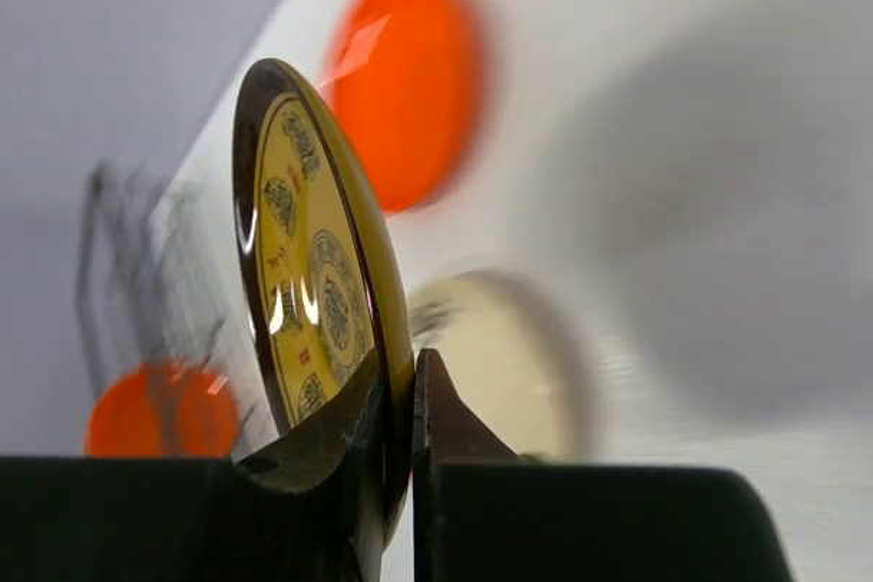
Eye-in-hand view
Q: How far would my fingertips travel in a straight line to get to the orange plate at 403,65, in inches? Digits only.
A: 9.8
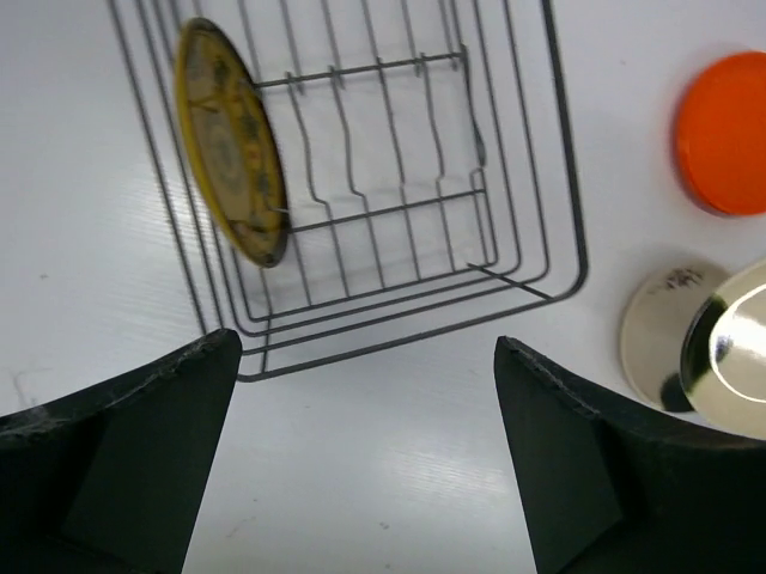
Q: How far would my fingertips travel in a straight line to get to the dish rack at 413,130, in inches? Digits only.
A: 11.3
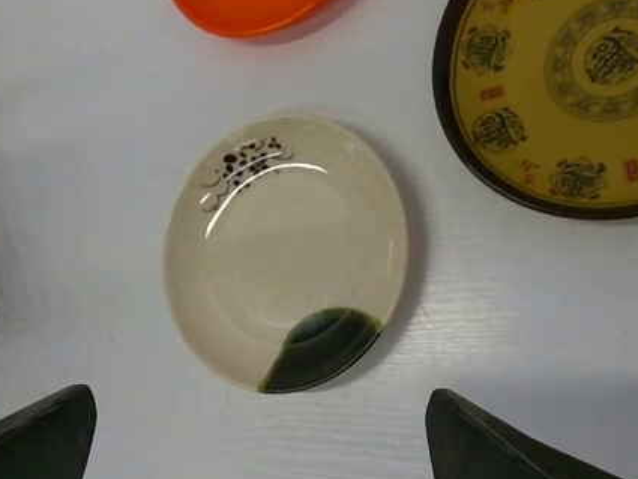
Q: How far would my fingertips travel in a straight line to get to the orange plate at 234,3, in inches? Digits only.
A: 11.4
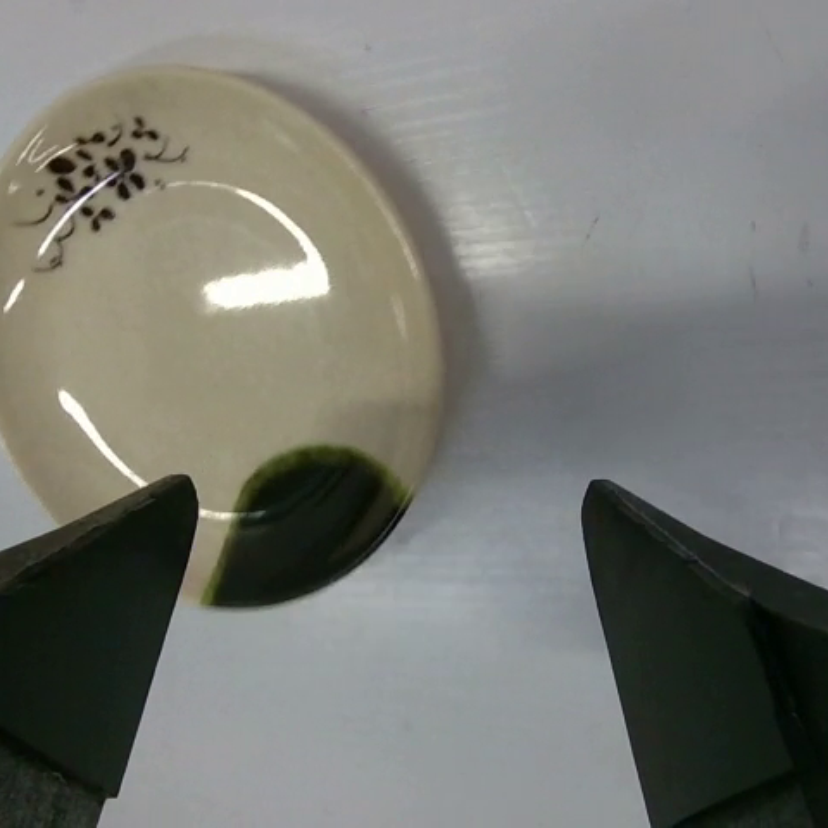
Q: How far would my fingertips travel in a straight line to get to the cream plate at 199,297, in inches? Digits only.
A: 3.6
